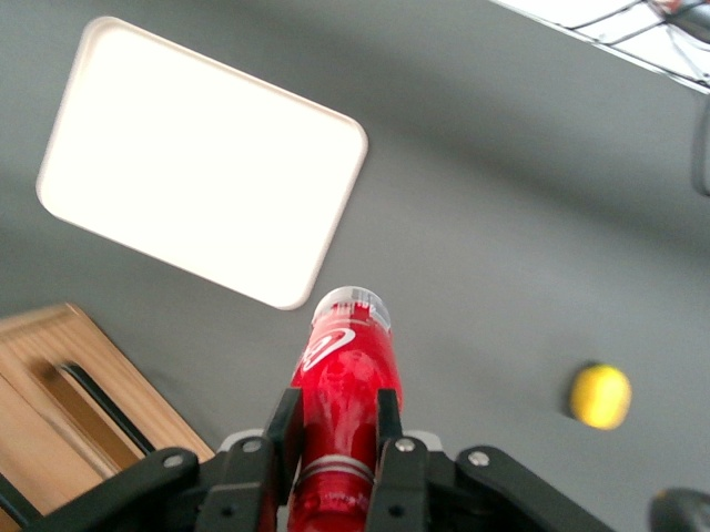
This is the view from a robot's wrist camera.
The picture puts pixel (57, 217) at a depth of 0.571 meters.
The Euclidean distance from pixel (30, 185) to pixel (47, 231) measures 0.063 meters.
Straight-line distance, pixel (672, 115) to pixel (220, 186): 0.600 meters.
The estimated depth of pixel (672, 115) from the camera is 0.552 meters.
